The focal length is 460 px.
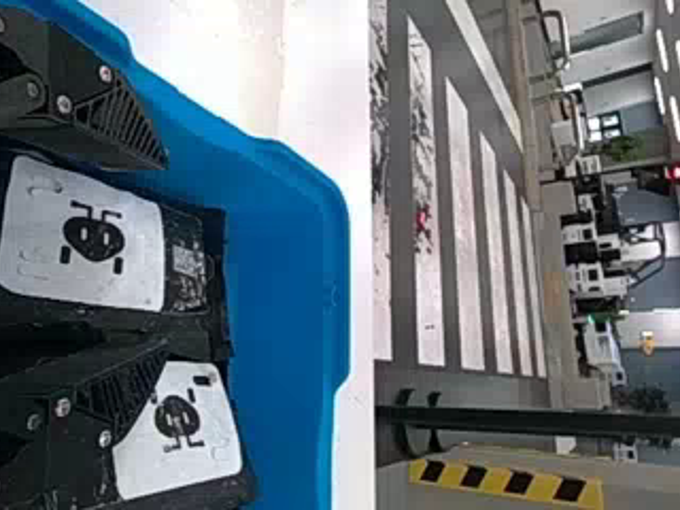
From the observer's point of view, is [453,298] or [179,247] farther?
[453,298]

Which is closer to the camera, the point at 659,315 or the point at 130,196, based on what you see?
the point at 130,196

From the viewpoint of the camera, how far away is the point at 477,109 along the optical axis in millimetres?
4320

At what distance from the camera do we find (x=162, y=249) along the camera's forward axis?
216 millimetres

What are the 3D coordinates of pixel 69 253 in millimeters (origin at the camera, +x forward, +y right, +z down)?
(176, -107, 0)

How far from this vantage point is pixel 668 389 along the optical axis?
632.3 cm

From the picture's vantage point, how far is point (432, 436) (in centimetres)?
242.9

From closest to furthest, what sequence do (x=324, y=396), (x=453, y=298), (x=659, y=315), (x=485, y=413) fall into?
(x=324, y=396) → (x=485, y=413) → (x=453, y=298) → (x=659, y=315)

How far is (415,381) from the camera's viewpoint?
2405mm

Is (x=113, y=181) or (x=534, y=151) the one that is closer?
(x=113, y=181)

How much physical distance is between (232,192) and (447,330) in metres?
2.797

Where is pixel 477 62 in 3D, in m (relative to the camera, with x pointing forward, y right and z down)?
(4.548, 1.337, -1.886)

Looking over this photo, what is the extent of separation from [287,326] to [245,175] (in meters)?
0.094

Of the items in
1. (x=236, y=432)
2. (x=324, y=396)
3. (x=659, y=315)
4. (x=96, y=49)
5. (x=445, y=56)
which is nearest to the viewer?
(x=96, y=49)

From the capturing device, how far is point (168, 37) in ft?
0.921

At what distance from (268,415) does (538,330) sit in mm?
5729

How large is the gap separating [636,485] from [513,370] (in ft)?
7.907

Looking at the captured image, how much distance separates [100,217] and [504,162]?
528.6 centimetres

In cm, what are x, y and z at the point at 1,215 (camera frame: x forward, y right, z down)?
(15.8, -12.1, -1.4)

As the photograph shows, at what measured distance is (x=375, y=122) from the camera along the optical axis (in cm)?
240.5

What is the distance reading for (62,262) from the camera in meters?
0.174

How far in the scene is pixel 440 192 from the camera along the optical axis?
316.4 cm

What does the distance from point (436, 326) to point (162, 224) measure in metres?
2.662
